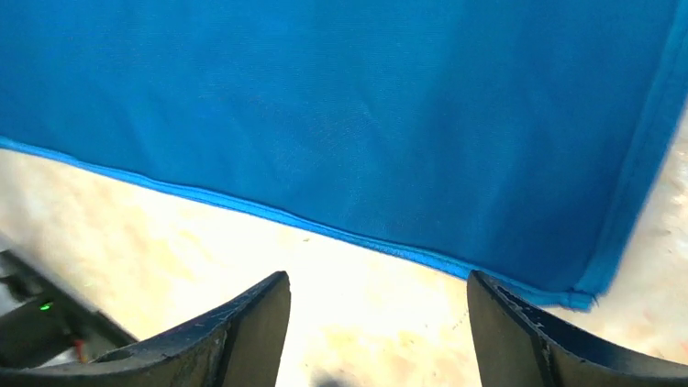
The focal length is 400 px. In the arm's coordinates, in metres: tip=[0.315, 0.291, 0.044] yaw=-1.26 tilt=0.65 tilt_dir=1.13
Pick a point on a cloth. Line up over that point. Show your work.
Cloth: at (438, 130)
Spot straight below the gripper: (409, 247)
Gap right in the image: about 0.011 m
Gap up in the image: about 0.052 m
Image right, in the arm's axes = (cos(yaw), sin(yaw)) = (cos(-1.26), sin(-1.26)) = (0.306, -0.952)
Image up, in the arm's axes = (-sin(yaw), cos(yaw)) = (0.952, 0.306)
Move = gap right * image right + gap up * image up = 0.011 * (0.306, -0.952) + 0.052 * (0.952, 0.306) = (0.053, 0.005) m
New position = tip + move = (0.315, 0.291) + (0.053, 0.005) = (0.368, 0.296) m
Distance to move = sqrt(0.053^2 + 0.005^2) = 0.053 m
Lined up before moving (within 0.02 m)? 0.053 >= 0.02, so no
